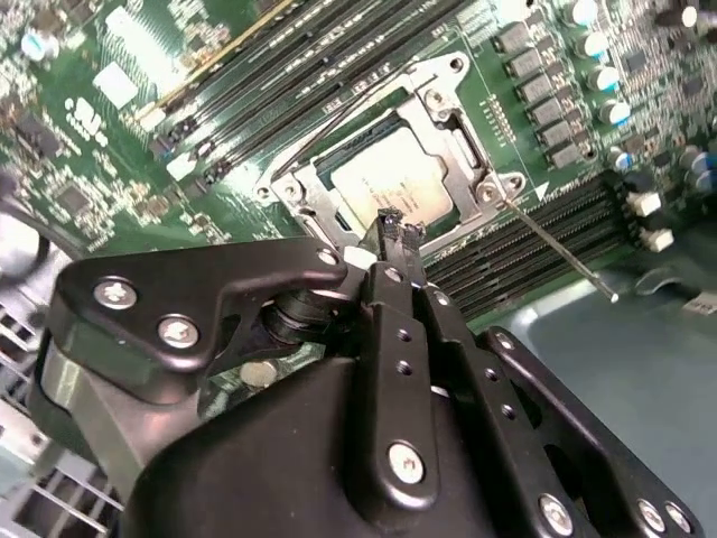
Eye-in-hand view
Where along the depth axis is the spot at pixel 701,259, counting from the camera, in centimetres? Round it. 19
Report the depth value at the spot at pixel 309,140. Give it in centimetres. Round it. 18
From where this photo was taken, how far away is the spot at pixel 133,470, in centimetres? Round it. 6
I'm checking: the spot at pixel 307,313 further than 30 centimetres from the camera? No
